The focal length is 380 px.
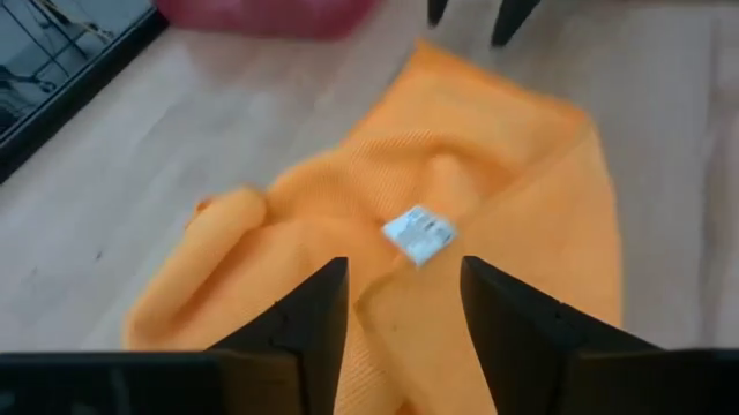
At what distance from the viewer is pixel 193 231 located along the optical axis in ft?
0.627

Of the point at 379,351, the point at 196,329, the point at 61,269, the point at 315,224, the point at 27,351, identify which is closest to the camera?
the point at 379,351

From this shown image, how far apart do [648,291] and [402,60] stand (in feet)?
0.712

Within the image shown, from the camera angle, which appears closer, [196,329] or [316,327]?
[316,327]

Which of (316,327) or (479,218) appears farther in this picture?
(479,218)

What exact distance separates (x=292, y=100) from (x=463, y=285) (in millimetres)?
231

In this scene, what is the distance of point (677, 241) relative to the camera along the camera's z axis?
0.546 ft

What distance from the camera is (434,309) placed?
148 millimetres

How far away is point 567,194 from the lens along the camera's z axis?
0.166 m

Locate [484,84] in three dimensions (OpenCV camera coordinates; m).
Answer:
(0.068, -0.077, 0.227)

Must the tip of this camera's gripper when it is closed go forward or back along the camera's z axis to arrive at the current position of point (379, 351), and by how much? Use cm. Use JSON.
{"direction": "forward", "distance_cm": 3.4}

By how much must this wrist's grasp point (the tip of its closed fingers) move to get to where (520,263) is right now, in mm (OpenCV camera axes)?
(51, 3, 45)

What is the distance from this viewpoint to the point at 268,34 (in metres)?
0.345

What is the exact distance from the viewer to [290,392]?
0.054 metres

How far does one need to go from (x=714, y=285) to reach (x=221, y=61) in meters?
0.383

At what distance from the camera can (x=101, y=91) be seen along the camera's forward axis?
14.65 inches

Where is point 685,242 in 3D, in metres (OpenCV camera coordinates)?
(0.140, 0.014, 0.165)

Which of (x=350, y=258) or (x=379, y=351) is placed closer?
(x=379, y=351)

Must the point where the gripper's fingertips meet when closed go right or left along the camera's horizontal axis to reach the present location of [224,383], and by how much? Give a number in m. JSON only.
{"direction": "left", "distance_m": 0.024}

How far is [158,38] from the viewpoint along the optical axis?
1.331 feet

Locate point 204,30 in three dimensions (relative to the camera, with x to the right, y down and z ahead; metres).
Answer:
(-0.174, -0.188, 0.385)

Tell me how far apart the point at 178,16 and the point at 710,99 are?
451mm

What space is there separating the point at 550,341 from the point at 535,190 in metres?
0.115

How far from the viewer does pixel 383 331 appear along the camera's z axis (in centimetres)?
14.4

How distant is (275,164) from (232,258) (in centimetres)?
8.4

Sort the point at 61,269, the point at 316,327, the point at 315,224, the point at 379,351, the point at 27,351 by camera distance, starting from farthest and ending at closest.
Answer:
1. the point at 61,269
2. the point at 27,351
3. the point at 315,224
4. the point at 379,351
5. the point at 316,327

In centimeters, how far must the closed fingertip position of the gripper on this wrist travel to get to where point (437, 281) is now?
4.6
